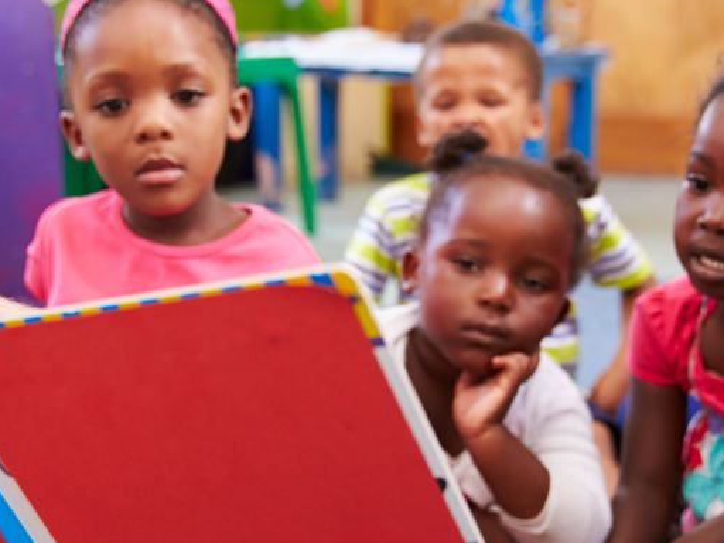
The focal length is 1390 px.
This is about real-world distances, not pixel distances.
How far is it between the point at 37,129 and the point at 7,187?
12cm

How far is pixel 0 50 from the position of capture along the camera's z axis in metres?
2.58

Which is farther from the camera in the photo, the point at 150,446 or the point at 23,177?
the point at 23,177

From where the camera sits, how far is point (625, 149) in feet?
19.0

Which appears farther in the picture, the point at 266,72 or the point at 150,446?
the point at 266,72

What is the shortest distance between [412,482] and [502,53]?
1790 millimetres

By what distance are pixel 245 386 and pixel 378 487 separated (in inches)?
3.1

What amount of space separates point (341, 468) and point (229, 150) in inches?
185

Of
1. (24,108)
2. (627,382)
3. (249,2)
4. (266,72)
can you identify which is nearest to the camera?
(627,382)

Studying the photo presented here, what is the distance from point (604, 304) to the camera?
345 centimetres

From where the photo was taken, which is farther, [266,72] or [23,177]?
[266,72]

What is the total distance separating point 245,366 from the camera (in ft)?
2.02

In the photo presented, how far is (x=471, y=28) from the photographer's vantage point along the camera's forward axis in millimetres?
2416

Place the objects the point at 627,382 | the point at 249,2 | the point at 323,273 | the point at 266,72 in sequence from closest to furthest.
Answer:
the point at 323,273, the point at 627,382, the point at 266,72, the point at 249,2

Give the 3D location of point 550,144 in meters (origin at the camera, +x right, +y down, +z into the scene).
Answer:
(0.80, -0.54, 5.88)

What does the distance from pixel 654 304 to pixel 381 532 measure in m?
0.94

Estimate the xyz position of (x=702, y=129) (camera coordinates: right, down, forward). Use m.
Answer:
(0.35, -0.15, 1.43)

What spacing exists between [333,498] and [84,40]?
114cm

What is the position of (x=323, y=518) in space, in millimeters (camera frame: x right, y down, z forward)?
(-18, 117, 659)

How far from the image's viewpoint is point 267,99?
16.4 feet

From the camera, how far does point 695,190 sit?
1.44 m

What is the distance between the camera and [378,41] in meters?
4.61

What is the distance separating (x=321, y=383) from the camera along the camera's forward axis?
612 millimetres
